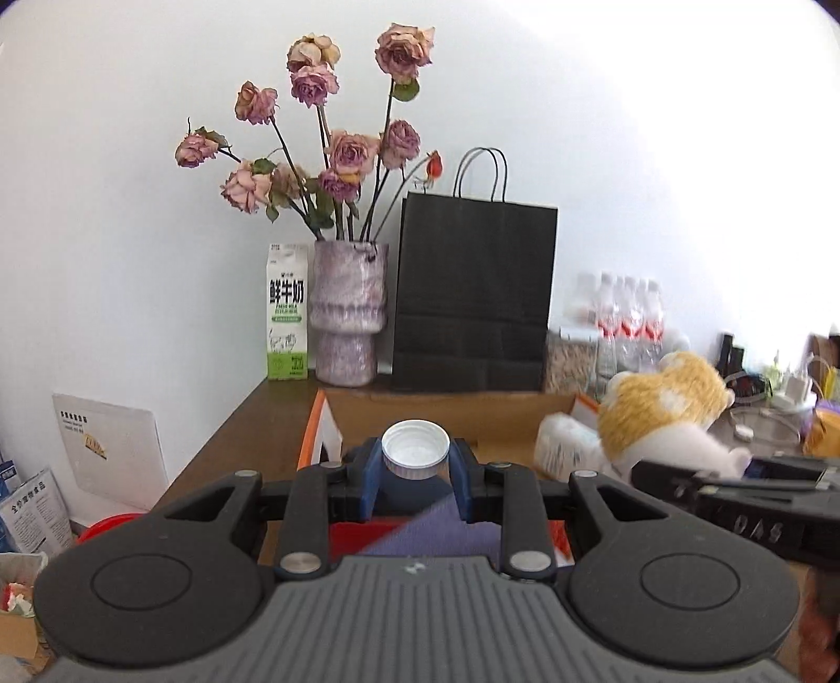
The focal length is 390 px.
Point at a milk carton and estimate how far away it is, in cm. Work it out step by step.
Pixel: (287, 313)
Opposite edges: (286, 380), (287, 244)
Span in the image = sqrt((287 - 286)**2 + (380 - 244)**2) = 136 px
Real span ~ 23.8 cm
Depth = focal length * real span / span in the image = 390 * 23.8 / 136 = 68.2 cm
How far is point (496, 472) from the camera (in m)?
0.11
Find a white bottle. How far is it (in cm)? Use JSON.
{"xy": [565, 444], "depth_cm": 38.5}
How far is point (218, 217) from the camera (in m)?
0.69
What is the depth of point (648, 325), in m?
0.72
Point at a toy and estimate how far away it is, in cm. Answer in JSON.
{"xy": [664, 405], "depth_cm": 19.6}
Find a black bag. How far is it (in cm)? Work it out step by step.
Pixel: (475, 295)
Opposite edges: (399, 265), (551, 276)
Span in the image = sqrt((551 - 399)**2 + (276 - 265)**2) = 152 px
Real span ~ 25.0 cm
Depth = focal length * real span / span in the image = 390 * 25.0 / 152 = 64.1 cm
